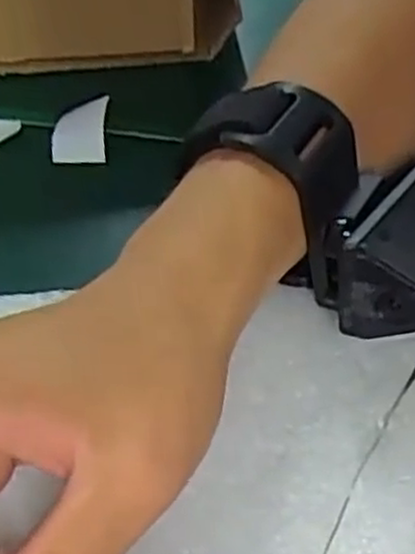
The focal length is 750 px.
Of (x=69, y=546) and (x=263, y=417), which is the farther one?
(x=263, y=417)

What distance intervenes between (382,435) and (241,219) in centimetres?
8.4

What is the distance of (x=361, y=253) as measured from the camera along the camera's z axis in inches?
8.96

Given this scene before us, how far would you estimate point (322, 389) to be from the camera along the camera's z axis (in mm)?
250

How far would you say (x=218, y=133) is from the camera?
247mm

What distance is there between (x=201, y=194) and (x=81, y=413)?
9.0 centimetres

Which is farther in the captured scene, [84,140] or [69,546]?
[84,140]

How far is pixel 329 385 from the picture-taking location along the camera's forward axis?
0.251 metres

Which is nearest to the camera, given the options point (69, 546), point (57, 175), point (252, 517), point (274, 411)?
point (69, 546)

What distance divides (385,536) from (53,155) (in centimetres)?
20.0

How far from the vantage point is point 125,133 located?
0.326 metres

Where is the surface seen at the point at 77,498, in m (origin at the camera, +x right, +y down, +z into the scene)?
(-0.030, 0.050, 0.167)

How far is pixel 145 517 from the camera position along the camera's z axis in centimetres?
17.0

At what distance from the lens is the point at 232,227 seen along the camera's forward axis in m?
0.234

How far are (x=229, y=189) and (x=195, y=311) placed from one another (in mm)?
48

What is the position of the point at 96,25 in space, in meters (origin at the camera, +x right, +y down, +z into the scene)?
(-0.044, -0.100, 0.335)

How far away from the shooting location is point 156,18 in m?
0.335

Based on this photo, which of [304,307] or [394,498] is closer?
[394,498]

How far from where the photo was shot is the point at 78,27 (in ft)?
1.100

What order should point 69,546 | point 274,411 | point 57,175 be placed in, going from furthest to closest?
point 57,175, point 274,411, point 69,546

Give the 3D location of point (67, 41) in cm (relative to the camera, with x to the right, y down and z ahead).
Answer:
(-5.7, -9.5, 34.0)
